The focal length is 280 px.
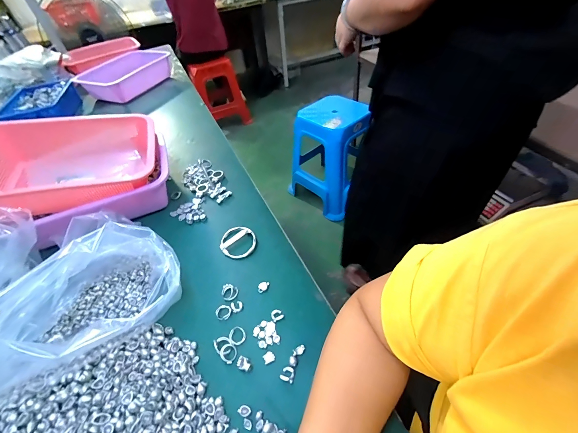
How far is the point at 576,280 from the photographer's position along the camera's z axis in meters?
0.122

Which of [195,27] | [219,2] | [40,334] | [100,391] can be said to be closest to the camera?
[100,391]

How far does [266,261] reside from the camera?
1.455 ft

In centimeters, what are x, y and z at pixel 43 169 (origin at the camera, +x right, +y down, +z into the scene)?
(-50.9, -9.8, 57.5)

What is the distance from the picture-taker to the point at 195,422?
30.3cm

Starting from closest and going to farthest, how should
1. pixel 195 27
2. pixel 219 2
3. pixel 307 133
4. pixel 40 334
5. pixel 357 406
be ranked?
pixel 357 406 → pixel 40 334 → pixel 307 133 → pixel 195 27 → pixel 219 2

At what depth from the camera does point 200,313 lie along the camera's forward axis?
40.3cm

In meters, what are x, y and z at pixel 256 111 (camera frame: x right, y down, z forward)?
(-0.290, -0.939, 2.464)

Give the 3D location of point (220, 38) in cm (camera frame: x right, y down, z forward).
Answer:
(-53.2, -138.4, 215.3)

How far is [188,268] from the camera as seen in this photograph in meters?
0.458

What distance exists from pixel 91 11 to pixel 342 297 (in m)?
2.542

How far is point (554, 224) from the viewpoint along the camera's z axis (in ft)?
0.467

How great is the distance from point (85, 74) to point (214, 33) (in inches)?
54.88

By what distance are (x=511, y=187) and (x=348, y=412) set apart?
119.2cm

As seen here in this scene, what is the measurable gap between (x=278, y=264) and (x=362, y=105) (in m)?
1.093

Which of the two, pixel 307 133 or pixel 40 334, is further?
pixel 307 133

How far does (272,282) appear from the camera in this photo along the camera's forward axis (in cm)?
41.5

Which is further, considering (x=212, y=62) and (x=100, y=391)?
(x=212, y=62)

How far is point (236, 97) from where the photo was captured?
2189 millimetres

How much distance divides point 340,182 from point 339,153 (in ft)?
0.495

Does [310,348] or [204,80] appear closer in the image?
[310,348]

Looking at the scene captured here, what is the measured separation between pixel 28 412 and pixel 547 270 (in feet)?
1.479

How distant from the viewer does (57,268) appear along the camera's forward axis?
1.212 feet
